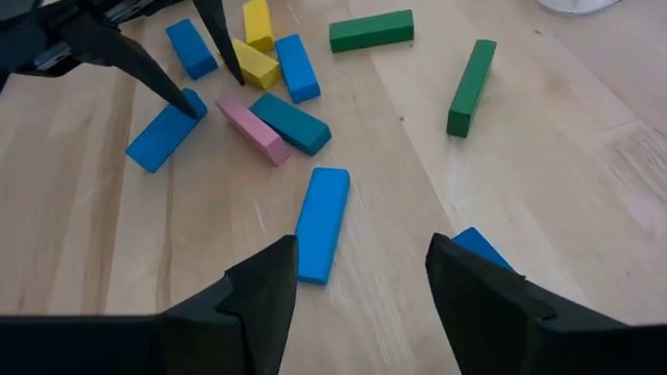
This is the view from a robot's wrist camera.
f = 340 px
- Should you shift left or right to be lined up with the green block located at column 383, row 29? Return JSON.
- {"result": "right"}
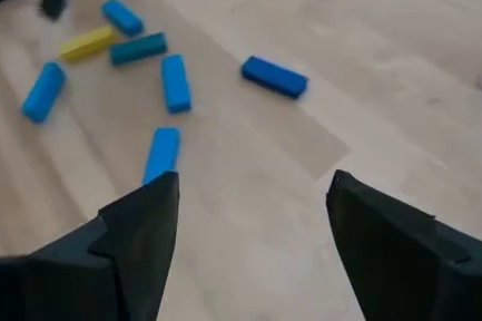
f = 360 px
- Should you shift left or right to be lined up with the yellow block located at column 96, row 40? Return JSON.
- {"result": "left"}
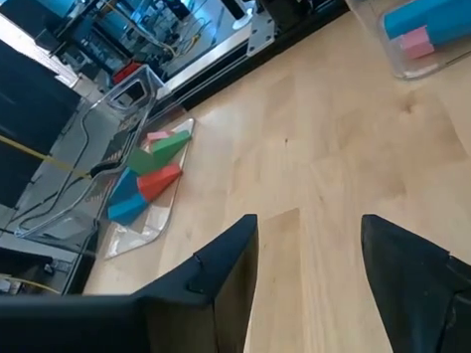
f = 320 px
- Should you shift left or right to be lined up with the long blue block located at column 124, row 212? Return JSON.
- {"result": "left"}
